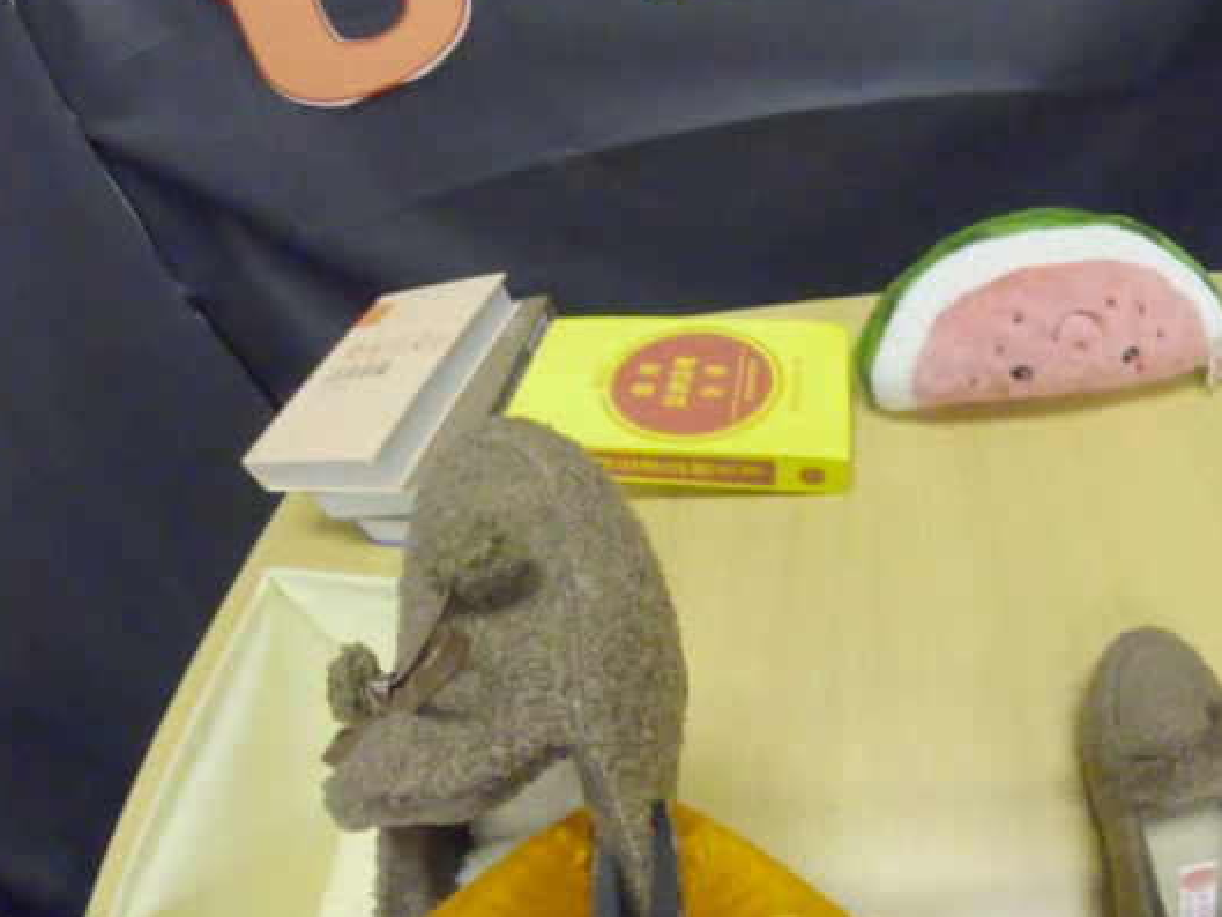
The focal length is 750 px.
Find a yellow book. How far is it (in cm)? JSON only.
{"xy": [705, 400], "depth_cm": 56.6}
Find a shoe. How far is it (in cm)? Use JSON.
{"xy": [1167, 740], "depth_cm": 25.2}
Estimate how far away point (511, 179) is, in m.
0.777
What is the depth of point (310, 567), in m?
0.636
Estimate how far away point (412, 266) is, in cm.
87.6
